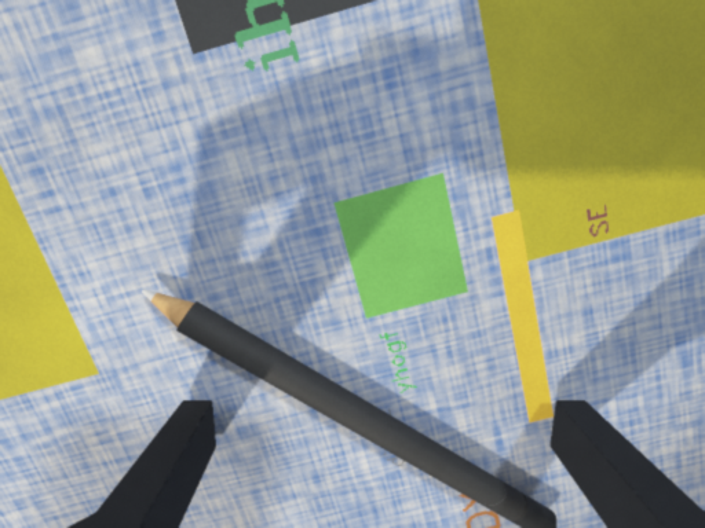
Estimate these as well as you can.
the pen near [350, 410] distance from viewpoint (inches): 4.3
depth reading for the spot at [702, 304] (inches): 4.4
the spot at [83, 333] depth value (inches): 4.3
